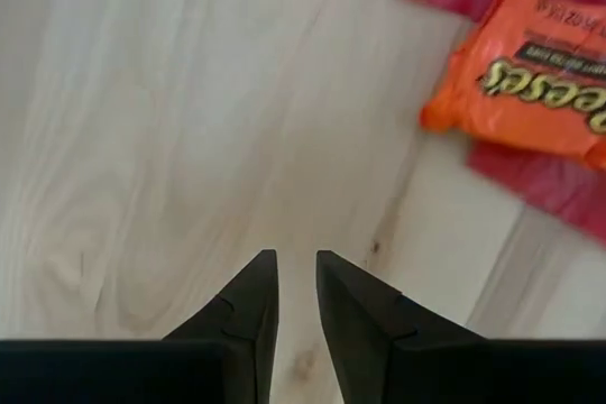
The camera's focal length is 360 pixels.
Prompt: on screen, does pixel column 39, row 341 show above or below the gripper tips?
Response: Below.

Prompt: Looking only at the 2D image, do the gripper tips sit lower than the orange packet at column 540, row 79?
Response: Yes.

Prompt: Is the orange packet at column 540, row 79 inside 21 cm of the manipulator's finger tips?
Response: Yes.

